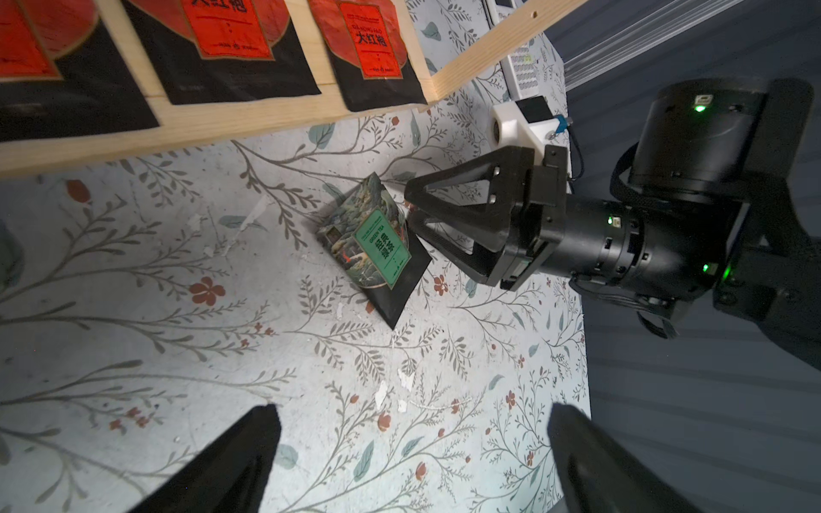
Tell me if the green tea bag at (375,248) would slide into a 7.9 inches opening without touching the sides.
Yes.
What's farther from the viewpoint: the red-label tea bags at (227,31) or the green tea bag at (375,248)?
The green tea bag.
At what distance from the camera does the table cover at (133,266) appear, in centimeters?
13.1 centimeters.
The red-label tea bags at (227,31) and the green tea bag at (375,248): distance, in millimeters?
139 millimeters.
